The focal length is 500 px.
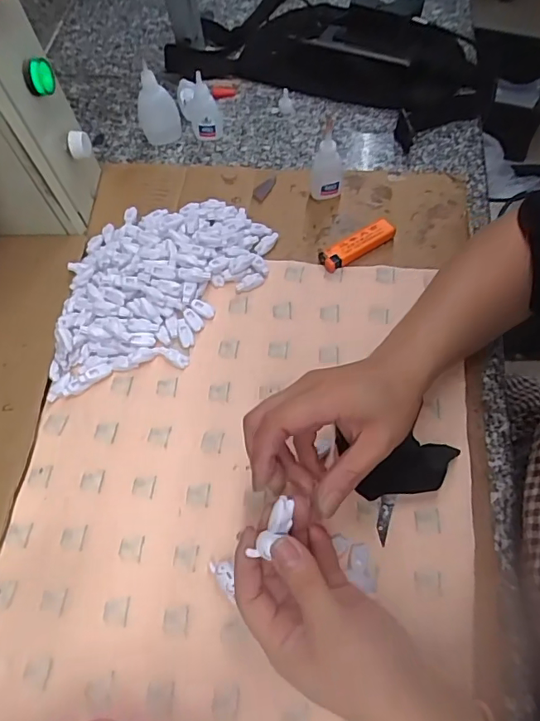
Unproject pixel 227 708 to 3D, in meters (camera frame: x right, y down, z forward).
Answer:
(-0.028, 0.231, 0.329)

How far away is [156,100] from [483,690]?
0.59 meters

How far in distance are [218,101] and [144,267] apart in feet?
0.90

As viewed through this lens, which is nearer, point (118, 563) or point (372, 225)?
point (118, 563)

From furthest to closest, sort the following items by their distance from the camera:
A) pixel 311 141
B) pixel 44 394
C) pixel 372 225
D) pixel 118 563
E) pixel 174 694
pixel 311 141
pixel 372 225
pixel 44 394
pixel 118 563
pixel 174 694

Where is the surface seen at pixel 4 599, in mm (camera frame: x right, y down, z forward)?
(-196, 177, 367)

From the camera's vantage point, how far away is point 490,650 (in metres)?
0.33

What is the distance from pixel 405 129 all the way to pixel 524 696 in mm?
508

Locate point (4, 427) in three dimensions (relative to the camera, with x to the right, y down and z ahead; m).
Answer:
(-0.222, 0.056, 0.415)

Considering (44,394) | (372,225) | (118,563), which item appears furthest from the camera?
(372,225)

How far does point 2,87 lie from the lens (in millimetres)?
386

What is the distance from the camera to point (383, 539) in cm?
37.1

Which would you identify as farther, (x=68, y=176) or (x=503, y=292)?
(x=68, y=176)

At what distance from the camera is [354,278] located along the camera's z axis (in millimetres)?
476

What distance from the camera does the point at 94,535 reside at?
1.264 feet

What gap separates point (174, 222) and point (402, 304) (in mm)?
235

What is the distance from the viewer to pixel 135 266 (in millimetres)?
465

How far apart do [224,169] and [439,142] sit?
0.791 feet

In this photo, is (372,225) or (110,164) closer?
(372,225)

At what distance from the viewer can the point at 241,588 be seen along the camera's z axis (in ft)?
0.95

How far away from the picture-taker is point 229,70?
0.62 metres

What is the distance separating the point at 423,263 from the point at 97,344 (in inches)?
12.35

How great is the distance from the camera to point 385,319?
45.1 cm
